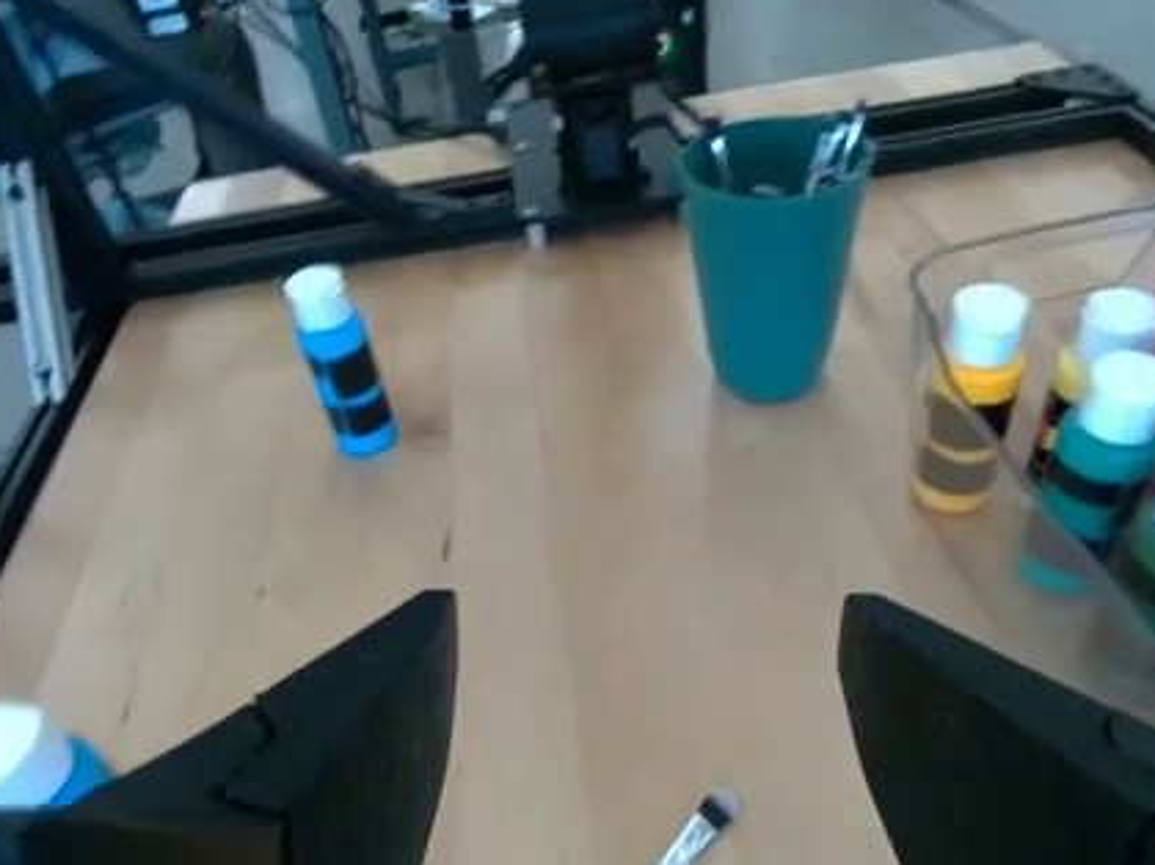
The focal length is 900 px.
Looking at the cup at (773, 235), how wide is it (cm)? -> 6.9 cm.
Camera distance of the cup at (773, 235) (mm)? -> 391 mm.
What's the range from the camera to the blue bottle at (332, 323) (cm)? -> 42.4 cm.
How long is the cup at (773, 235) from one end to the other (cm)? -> 13.6 cm.
